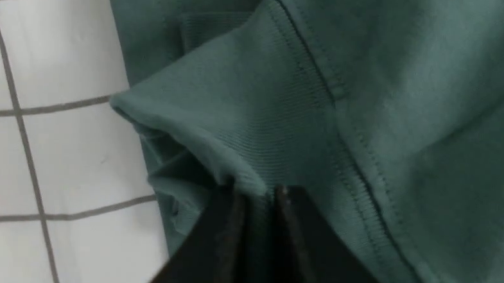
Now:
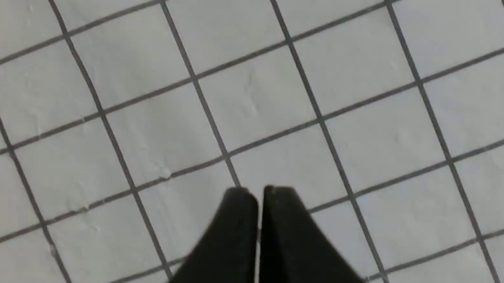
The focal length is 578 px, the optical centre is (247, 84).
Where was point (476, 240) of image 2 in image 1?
out of view
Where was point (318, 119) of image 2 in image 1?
out of view
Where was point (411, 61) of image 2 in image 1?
out of view
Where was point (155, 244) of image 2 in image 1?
out of view
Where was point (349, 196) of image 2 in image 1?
out of view
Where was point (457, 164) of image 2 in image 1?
out of view
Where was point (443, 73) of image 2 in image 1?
out of view
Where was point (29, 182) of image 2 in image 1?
out of view
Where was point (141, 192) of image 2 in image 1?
out of view
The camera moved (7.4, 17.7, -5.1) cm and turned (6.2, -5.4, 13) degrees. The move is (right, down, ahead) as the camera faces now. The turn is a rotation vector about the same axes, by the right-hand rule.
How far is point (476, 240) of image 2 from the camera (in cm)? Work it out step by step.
Match in image 1: out of view, so can't triangulate
Depth by eye ≈ 27.6 cm
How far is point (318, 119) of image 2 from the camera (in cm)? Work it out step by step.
Match in image 1: out of view, so can't triangulate
Depth by eye ≈ 27.4 cm
